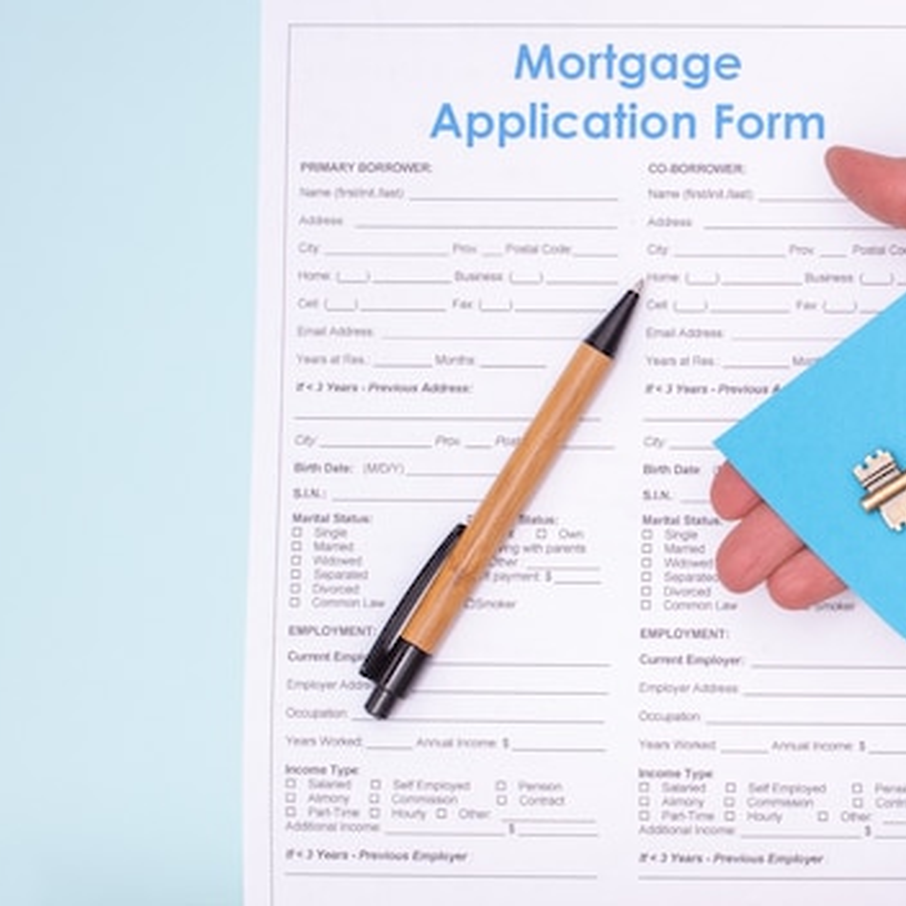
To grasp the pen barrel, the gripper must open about 1.1 centimetres.
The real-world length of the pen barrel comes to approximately 9.7 centimetres.
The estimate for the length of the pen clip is 5.1 centimetres.
